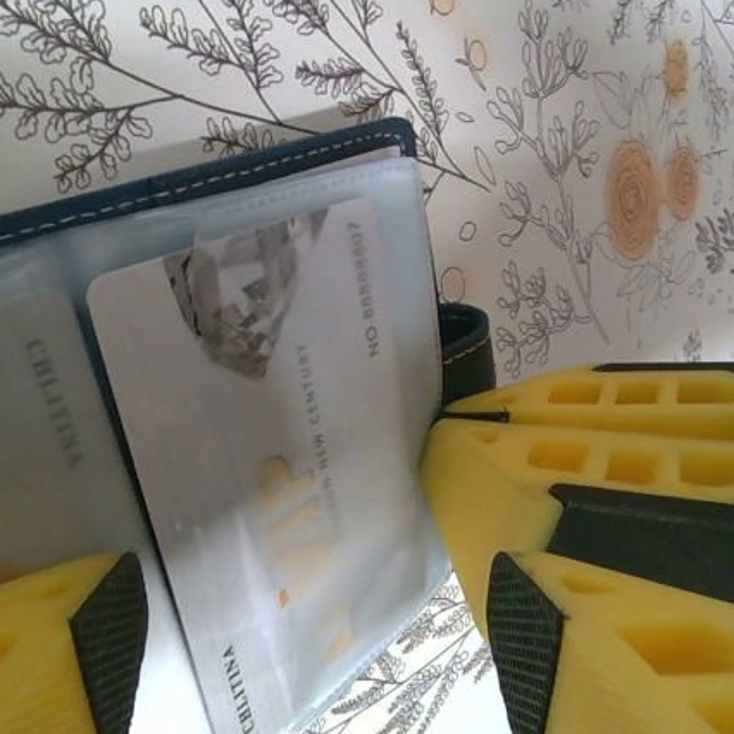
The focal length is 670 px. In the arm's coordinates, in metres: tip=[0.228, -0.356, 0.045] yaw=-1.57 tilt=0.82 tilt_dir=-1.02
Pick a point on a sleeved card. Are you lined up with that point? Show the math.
Sleeved card: at (266, 491)
Going straight down, the gripper lands at: (247, 550)
Offset right in the image ~ 0.004 m
Offset up in the image ~ 0.009 m
Image right, in the arm's axes = (cos(yaw), sin(yaw)) = (cos(-1.57), sin(-1.57)) = (0.001, -1.000)
Image up, in the arm's axes = (-sin(yaw), cos(yaw)) = (1.000, 0.001)
Move = offset right * image right + offset up * image up = 0.004 * (0.001, -1.000) + 0.009 * (1.000, 0.001) = (0.009, -0.004) m
Goal = tip + move = (0.228, -0.356) + (0.009, -0.004) = (0.237, -0.360) m
Length of the move = sqrt(0.009**2 + (-0.004)**2) = 0.010 m
Lined up (within 0.02 m)? 0.010 < 0.02, so yes
